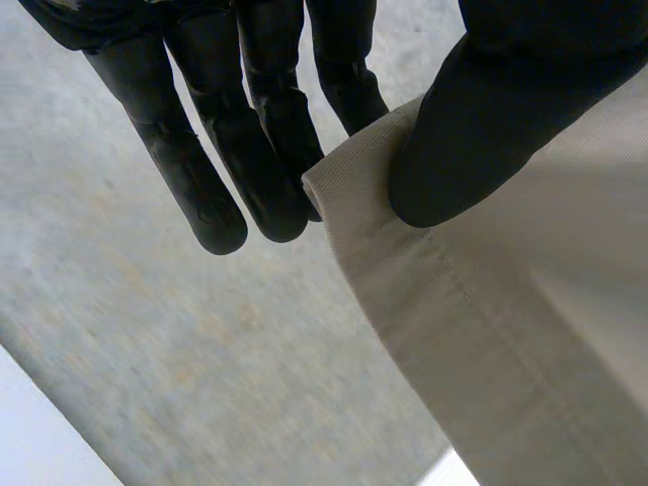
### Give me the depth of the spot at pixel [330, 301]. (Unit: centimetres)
69.8 centimetres.

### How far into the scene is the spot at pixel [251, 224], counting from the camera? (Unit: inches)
27.6 inches.

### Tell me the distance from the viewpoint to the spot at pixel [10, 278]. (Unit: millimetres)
653 millimetres.

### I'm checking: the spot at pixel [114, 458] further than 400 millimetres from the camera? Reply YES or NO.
YES.

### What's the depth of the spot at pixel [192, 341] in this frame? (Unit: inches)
26.3 inches.

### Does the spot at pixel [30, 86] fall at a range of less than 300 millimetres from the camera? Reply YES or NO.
NO.

